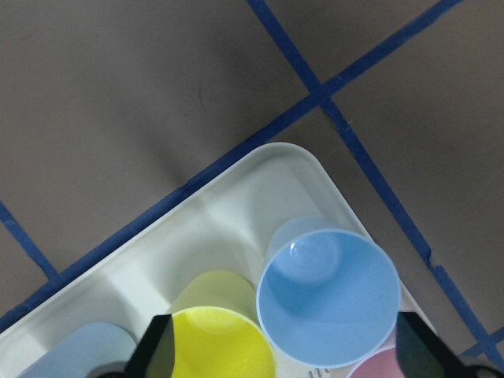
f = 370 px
The left/right displacement of the IKEA cup at (327, 298) relative to the tool tip is 0.038 m right.
The range from the camera to the IKEA cup at (327, 298) is 0.254 m.
